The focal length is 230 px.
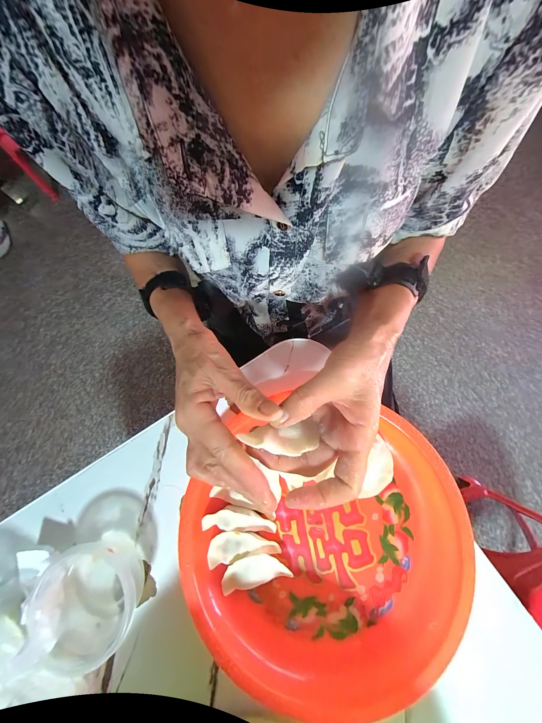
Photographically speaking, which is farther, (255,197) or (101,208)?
(101,208)

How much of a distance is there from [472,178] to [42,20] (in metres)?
0.29

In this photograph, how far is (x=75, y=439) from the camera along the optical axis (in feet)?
3.04

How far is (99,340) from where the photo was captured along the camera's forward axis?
1006 millimetres

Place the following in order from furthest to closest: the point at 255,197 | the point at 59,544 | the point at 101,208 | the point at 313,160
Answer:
the point at 59,544 > the point at 101,208 > the point at 255,197 > the point at 313,160

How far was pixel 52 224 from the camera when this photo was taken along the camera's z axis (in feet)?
3.67

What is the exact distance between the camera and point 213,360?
192 mm

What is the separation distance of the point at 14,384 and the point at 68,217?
2.479 ft

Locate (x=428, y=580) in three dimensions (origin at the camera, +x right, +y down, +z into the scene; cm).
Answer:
(16.4, 22.9, 24.3)

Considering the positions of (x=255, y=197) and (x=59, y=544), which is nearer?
(x=255, y=197)

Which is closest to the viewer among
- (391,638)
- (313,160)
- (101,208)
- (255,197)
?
(313,160)

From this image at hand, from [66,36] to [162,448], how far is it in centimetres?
33.9

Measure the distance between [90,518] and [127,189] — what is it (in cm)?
36.4

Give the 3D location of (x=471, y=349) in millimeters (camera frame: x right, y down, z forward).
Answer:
(819, -50, 955)

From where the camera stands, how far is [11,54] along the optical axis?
132 mm

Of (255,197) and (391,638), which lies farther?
(391,638)

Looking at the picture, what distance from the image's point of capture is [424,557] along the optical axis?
0.824ft

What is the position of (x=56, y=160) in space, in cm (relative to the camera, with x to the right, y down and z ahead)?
(-16.5, -15.5, 18.0)

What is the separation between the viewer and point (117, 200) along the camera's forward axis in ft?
0.71

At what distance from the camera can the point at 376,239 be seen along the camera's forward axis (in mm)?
203

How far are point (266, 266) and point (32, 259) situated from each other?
135.1cm

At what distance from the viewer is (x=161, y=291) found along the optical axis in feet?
0.87

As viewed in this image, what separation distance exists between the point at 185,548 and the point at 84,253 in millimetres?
1271
